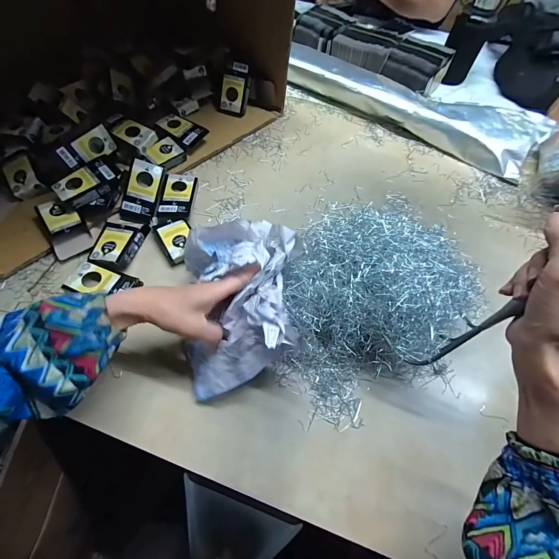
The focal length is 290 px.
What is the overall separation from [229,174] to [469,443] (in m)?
0.562

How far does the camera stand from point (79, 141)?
0.469 metres

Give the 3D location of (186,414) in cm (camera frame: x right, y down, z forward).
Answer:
(-11.8, 17.2, 37.5)

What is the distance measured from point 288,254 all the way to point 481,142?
0.493 meters

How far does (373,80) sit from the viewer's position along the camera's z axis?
2.087ft

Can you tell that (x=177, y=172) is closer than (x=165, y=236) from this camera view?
No

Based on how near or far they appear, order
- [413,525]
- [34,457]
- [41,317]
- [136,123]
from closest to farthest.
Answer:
[41,317], [413,525], [34,457], [136,123]

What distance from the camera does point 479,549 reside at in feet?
0.721

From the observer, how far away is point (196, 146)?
56.8cm

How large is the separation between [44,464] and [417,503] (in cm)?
51.7

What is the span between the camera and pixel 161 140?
54.2 centimetres

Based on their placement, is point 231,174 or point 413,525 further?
point 231,174

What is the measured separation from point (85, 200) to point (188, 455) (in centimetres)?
40.4

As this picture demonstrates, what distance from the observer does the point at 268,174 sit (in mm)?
575

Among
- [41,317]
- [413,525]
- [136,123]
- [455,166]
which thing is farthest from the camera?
[455,166]

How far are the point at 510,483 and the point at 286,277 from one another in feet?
0.927

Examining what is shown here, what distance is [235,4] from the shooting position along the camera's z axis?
1.955 ft

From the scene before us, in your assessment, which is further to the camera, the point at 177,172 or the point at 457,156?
the point at 457,156

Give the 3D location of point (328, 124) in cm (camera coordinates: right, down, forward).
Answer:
(10.9, -34.4, 65.3)

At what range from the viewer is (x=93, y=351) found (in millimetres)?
285

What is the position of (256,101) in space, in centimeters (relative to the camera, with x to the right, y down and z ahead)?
(-5.0, -39.3, 65.3)

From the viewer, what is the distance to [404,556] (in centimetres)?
31.9

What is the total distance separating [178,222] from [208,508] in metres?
0.407
